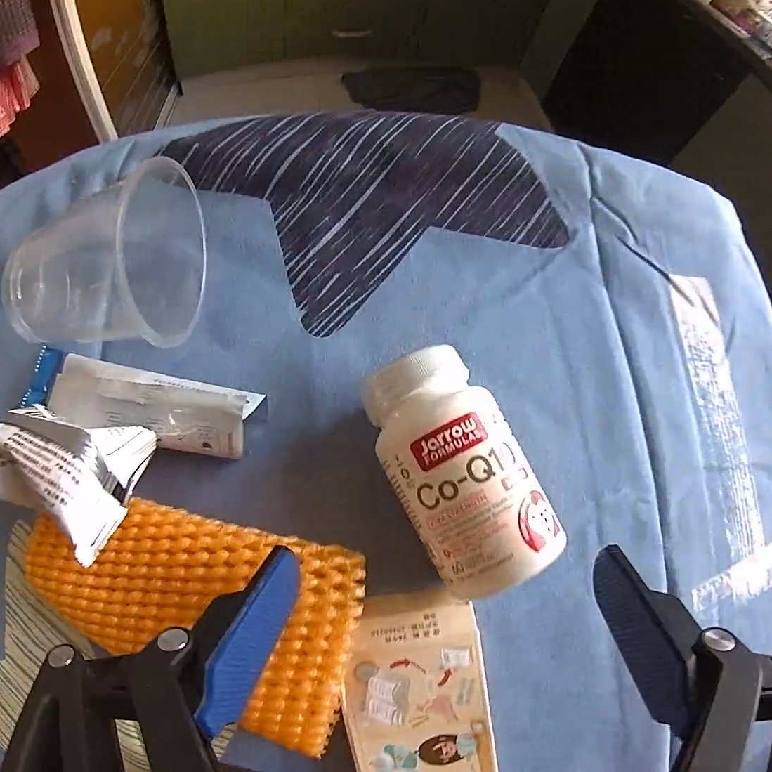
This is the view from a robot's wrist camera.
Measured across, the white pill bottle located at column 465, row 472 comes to 4.3cm.
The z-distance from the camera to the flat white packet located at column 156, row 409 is 13.2cm.
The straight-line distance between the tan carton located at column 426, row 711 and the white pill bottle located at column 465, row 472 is 9.5cm.
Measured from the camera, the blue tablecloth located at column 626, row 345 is 21.1cm away.
